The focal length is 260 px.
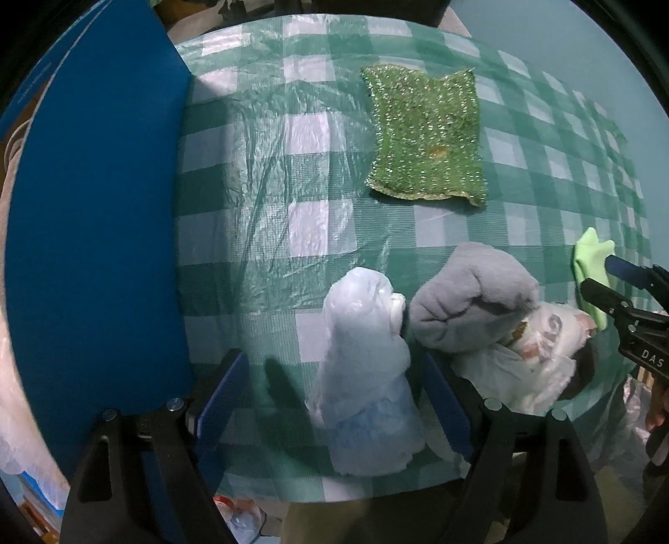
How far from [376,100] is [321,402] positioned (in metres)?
0.15

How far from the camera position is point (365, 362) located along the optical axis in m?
0.10

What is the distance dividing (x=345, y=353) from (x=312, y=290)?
0.04m

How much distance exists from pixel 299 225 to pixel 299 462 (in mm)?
132

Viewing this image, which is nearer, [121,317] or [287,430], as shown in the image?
[121,317]

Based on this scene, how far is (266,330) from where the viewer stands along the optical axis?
121 mm

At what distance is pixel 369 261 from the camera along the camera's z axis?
123mm

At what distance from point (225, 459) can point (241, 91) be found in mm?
226

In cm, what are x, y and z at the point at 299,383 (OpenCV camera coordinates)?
(-1.7, 5.1, 12.2)

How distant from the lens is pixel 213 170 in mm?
118

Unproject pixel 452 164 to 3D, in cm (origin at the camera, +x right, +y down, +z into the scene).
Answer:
(6.1, -6.0, 11.2)

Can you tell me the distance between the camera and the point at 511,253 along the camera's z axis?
4.97 inches

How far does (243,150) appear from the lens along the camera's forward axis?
11.9 centimetres

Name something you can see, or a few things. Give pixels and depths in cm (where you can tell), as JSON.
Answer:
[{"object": "white bag", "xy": [544, 356], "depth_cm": 9.3}, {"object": "grey toy", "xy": [468, 293], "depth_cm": 9.5}, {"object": "lime cloth", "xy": [588, 255]}]

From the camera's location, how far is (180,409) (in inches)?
2.57

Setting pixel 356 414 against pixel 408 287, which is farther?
pixel 408 287

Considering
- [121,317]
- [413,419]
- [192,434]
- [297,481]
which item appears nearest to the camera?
[192,434]

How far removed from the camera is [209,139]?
0.12 meters
